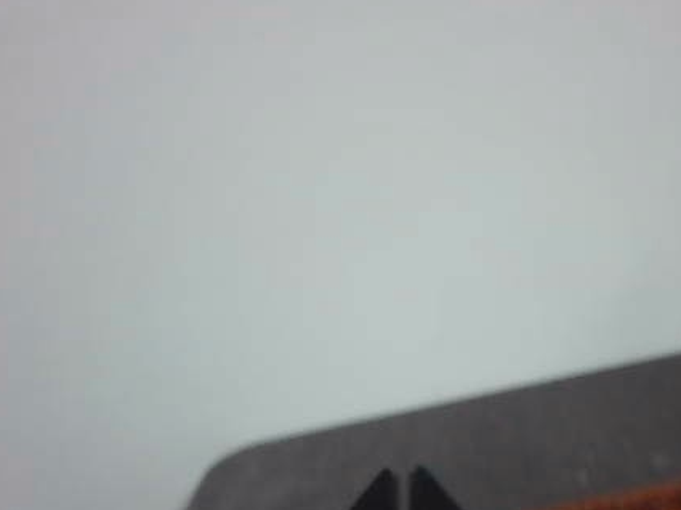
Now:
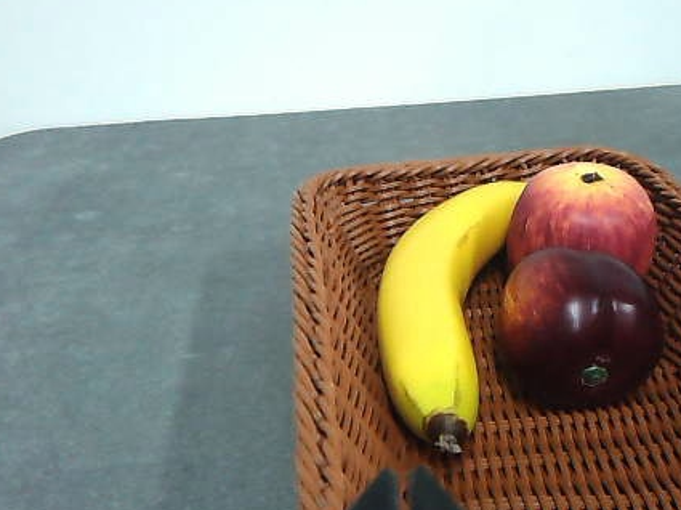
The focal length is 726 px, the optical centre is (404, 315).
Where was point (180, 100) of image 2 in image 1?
[360, 405]
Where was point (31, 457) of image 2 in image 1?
out of view
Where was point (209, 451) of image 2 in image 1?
out of view
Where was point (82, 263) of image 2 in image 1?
out of view
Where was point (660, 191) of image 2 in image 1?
out of view
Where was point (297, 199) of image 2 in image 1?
out of view
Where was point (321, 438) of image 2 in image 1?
out of view
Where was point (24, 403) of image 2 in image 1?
out of view
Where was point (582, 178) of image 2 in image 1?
out of view
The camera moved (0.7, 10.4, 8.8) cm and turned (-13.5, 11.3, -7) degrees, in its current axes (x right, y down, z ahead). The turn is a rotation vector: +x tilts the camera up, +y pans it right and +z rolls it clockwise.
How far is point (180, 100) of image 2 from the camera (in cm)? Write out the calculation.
Match in image 1: (360, 405)
Lens distortion: small
Corrected for the turn = (360, 405) rotated by (13.5, -11.3, 7) degrees = (212, 218)
Disparity in y = 218 − 100 = 118 px
Pixels from centre = 218 − 315 = -97 px
Depth = (focal length × move down − pixels from centre × move ahead) ÷ disparity = (726 × 10.4 − (-97) × 8.8) ÷ 118 = (7550.4 − (-853.6)) ÷ 118 = 8404 ÷ 118 = 71.2 cm
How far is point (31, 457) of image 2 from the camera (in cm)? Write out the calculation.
Match in image 1: out of view, so can't triangulate
Depth ≈ 31.4 cm
